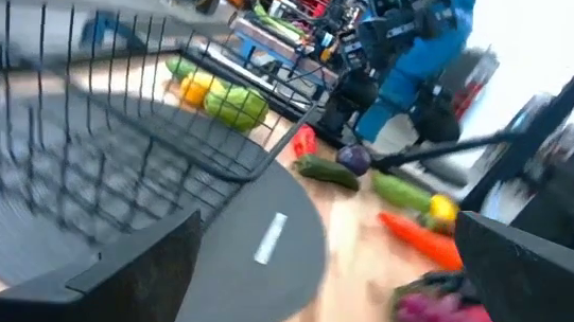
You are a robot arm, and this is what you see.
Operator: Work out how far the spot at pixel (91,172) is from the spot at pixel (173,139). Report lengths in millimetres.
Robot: 127 mm
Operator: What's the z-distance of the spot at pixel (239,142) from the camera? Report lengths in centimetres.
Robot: 51.9 cm
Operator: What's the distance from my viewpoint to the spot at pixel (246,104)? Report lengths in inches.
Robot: 21.3 in
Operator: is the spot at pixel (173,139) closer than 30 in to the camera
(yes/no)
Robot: yes
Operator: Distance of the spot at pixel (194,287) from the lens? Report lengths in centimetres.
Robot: 26.9 cm
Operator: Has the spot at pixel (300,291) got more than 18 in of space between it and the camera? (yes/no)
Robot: no
